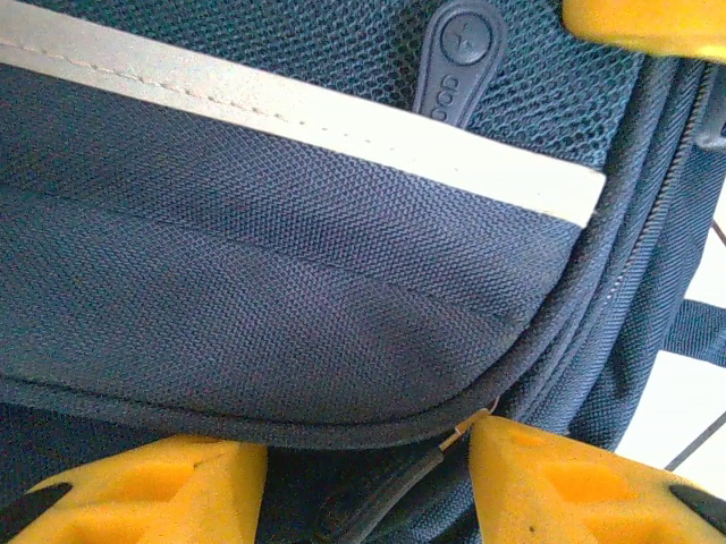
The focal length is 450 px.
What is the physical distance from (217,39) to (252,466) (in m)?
0.08

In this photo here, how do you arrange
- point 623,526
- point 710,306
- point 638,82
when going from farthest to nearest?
point 710,306
point 638,82
point 623,526

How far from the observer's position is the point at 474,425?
89 mm

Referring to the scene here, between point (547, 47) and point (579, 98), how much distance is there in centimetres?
1.1

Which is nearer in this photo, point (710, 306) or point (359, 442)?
point (359, 442)

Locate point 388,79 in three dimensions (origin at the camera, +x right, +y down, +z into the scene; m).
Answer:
(0.005, -0.034, 0.078)

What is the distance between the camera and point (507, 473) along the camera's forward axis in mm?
72

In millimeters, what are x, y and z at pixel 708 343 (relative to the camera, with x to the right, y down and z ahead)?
(145, 29, 186)

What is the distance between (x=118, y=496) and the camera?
0.211ft

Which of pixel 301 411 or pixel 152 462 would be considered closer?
pixel 152 462

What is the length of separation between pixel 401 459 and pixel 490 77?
81 mm

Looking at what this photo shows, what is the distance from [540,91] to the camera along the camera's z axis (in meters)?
0.08

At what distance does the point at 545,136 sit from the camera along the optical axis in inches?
3.09

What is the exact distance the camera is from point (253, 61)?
0.08m

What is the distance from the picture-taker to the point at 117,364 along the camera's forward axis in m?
0.09

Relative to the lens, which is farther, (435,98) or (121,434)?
(121,434)

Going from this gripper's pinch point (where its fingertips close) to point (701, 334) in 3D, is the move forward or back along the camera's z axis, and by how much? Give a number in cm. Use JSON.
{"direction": "forward", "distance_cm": 9.2}

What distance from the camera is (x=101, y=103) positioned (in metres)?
0.07

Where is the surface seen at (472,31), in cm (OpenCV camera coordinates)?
(1.8, -4.0, 7.4)

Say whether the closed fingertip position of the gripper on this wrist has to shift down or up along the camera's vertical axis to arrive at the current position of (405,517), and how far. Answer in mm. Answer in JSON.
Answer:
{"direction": "down", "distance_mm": 22}

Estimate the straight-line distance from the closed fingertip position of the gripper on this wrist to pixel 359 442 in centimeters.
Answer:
0.2

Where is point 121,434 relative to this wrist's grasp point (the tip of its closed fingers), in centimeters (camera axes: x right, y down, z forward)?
(-5.3, 0.1, 0.3)

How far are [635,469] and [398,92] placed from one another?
0.237 feet

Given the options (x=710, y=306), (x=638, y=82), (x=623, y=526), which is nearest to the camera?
(x=623, y=526)

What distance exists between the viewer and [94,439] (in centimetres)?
9.7

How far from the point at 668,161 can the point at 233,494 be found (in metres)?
0.10
